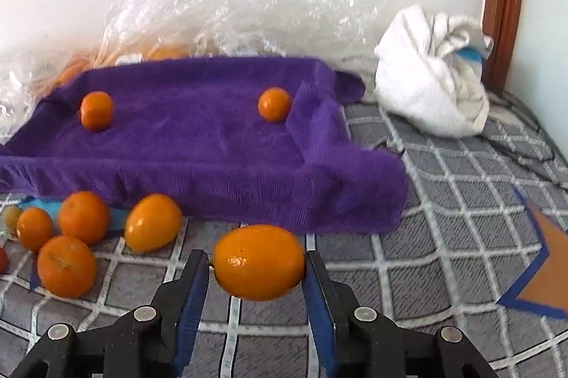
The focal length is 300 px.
Is the oval orange fruit at pixel x=259, y=262 small enough across to fit a 10 mm opening?
[a] No
[b] Yes
a
Any idea how far the small orange at pixel x=273, y=103 is from the purple towel at pixel x=202, y=140?
[a] 73 mm
[b] 116 mm
a
